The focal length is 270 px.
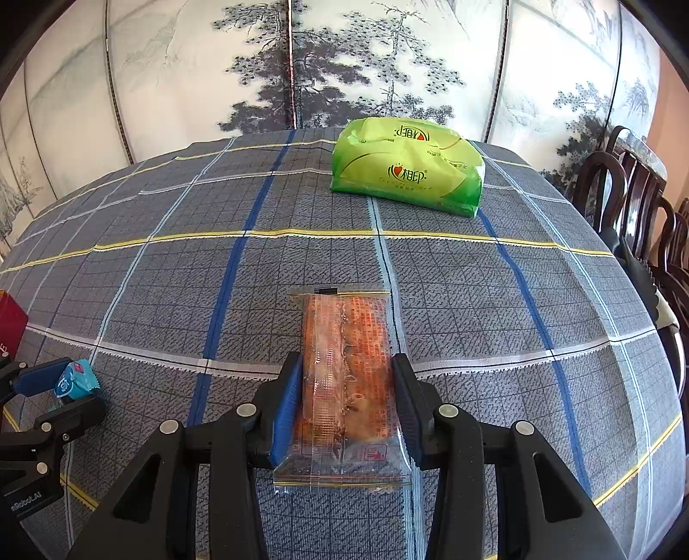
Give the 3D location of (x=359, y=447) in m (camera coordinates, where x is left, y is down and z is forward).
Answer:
(-0.006, 0.064, 0.096)

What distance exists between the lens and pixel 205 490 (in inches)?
3.29

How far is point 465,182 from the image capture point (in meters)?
0.191

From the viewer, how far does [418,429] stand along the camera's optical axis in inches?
2.82

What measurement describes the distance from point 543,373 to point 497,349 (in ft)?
0.121

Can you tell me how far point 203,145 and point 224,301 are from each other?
0.379 meters

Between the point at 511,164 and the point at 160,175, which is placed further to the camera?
the point at 511,164

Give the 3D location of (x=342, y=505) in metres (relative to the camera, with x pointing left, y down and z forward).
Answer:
(0.002, 0.091, 0.086)

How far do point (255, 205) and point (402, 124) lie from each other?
0.514 ft

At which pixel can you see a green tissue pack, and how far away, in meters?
[409, 168], 0.196 meters

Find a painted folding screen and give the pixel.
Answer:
[301, 64]

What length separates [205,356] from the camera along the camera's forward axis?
0.129m

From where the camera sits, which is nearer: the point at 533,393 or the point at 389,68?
the point at 533,393

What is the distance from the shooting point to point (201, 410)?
0.109 metres

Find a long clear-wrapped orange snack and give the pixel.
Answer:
(349,379)

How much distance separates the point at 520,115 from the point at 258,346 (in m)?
0.810

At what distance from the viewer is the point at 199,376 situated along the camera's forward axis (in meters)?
0.121

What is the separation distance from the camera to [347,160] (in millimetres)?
204

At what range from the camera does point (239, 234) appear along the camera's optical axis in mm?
195

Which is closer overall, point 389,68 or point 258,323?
point 258,323
